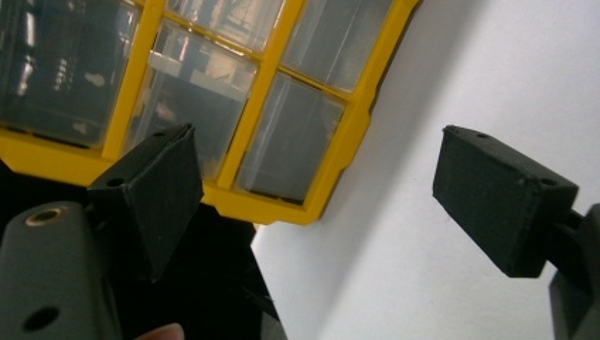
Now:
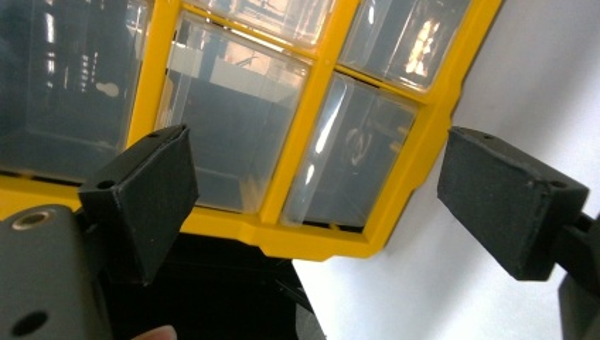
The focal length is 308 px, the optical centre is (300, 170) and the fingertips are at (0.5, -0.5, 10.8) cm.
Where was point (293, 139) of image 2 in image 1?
[244, 123]
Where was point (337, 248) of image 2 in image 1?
[280, 214]
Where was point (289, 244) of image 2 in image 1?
[240, 206]
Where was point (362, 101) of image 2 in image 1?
[299, 96]
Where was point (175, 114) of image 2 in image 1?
[151, 99]
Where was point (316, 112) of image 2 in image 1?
[262, 102]
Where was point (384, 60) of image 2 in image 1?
[315, 63]
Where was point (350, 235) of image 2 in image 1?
[291, 205]
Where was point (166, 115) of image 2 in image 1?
[143, 99]
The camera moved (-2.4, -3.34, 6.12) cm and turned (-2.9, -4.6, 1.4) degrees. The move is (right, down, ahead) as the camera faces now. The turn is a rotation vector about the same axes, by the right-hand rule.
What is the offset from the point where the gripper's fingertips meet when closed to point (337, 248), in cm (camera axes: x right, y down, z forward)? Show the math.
In image 1: (280, 214)
Lens distortion: small
Corrected for the turn = (280, 214) rotated by (2.9, 4.6, -1.4) degrees = (306, 198)
Shift in y = 198 - 248 = -50 px
Pixels from centre = 198 - 170 = 28 px
Depth = (focal length · move down - pixels from centre · move ahead) / shift = (308 · (-3.34) - 28 · 6.12) / (-50) = (-1028.72 - 171.36) / (-50) = -1200.08 / (-50) = 24.0 cm
Right of the camera = (x - centre x) · depth / focal length = (337 - 300) · 24.0 / 308 = 2.9 cm
Down from the camera = (y - centre y) · depth / focal length = (248 - 170) · 24.0 / 308 = 6.1 cm
From the fingertips = (right, down, depth) - fingertips = (2.9, 6.1, 24.0) - (0.5, -0.5, 10.8) = (2.4, 6.6, 13.2) cm
If I closed now, would that point be between the fingertips? no
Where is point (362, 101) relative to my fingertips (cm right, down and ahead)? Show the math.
In image 1: (299, 96)
Lens distortion: small
Corrected for the turn = (299, 96) rotated by (2.9, 4.6, -1.4) degrees = (322, 79)
Shift in x = 322 - 362 = -40 px
Pixels from centre = 322 - 300 = 22 px
Depth = (focal length · move right - pixels from centre · move ahead) / shift = (308 · (-2.4) - 22 · 6.12) / (-40) = (-739.2 - 134.64) / (-40) = -873.84 / (-40) = 21.8 cm
Right of the camera = (x - centre x) · depth / focal length = (362 - 300) · 21.8 / 308 = 4.4 cm
Down from the camera = (y - centre y) · depth / focal length = (101 - 170) · 21.8 / 308 = -4.9 cm
From the fingertips = (right, down, depth) - fingertips = (4.4, -4.9, 21.8) - (0.5, -0.5, 10.8) = (3.9, -4.4, 11.0) cm
If I closed now, would that point be between the fingertips? no
